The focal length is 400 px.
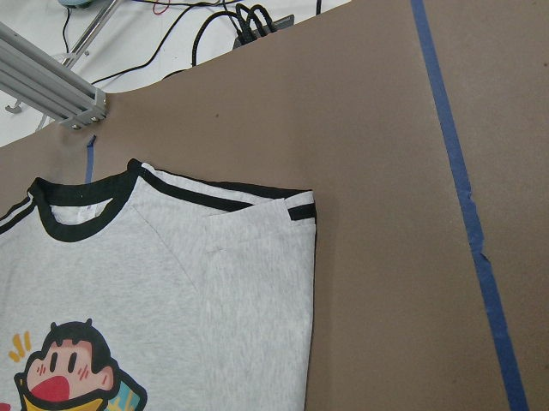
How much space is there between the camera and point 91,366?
39.2cm

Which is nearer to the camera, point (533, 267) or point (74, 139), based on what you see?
point (533, 267)

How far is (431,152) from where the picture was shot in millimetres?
315

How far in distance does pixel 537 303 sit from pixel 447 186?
99 millimetres

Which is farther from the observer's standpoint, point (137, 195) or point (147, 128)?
point (147, 128)

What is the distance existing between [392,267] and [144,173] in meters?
0.278

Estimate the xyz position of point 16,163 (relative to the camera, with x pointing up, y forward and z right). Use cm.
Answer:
(5.7, 56.2, -36.8)

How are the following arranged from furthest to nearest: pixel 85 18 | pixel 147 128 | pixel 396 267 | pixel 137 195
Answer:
pixel 85 18 → pixel 147 128 → pixel 137 195 → pixel 396 267

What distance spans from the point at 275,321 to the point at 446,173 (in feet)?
0.583

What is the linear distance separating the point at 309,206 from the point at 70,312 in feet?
0.953

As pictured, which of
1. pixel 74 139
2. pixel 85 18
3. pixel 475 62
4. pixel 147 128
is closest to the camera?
pixel 475 62

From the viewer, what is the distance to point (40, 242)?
18.90 inches

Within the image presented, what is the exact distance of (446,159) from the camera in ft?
1.012

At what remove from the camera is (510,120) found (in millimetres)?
297

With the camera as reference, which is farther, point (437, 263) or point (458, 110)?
point (458, 110)

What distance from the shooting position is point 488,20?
12.97 inches

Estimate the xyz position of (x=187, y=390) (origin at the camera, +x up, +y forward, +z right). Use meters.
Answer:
(-0.160, 0.339, -0.075)

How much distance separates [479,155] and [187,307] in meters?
0.277

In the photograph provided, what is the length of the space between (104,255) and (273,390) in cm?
24.0

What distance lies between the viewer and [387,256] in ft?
0.999

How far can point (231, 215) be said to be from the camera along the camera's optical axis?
1.215 ft

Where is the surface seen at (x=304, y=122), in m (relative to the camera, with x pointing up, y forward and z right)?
(0.077, 0.376, 0.028)

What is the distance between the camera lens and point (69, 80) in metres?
0.454
